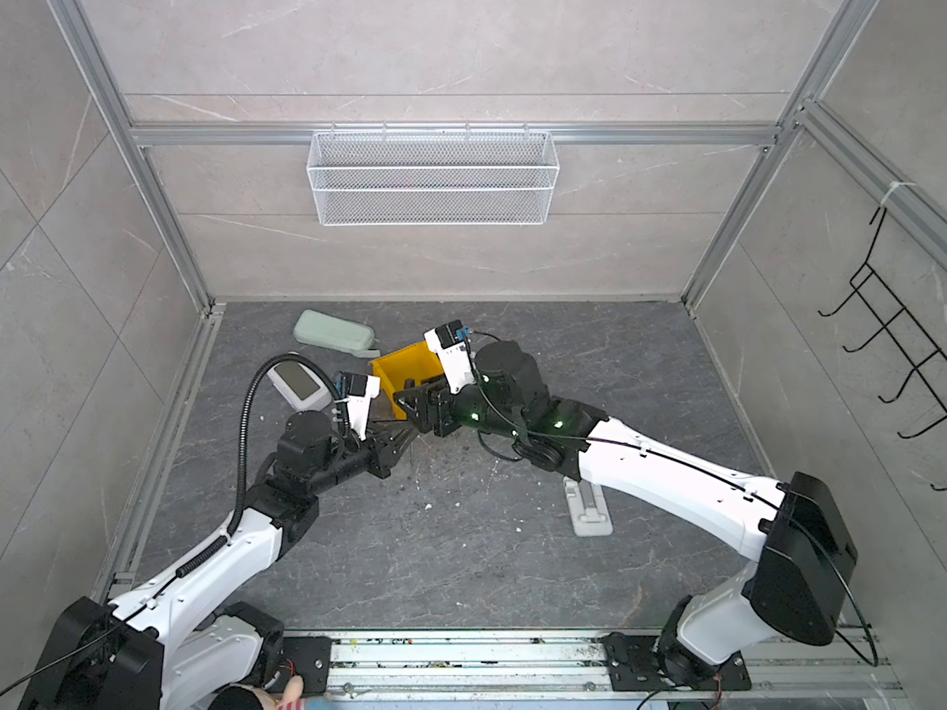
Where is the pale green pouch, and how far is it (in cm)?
(338, 333), 113.1 cm
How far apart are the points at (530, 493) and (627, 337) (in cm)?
46.5
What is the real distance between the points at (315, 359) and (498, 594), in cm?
59.8
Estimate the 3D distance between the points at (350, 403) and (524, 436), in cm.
25.3
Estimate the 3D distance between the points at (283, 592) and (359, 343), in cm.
49.9
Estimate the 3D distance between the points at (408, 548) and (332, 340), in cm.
47.1
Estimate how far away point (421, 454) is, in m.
0.98
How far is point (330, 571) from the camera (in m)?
0.84
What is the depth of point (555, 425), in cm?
58.1
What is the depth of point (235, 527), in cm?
56.2
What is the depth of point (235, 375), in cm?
109.8
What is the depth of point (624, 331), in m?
1.18
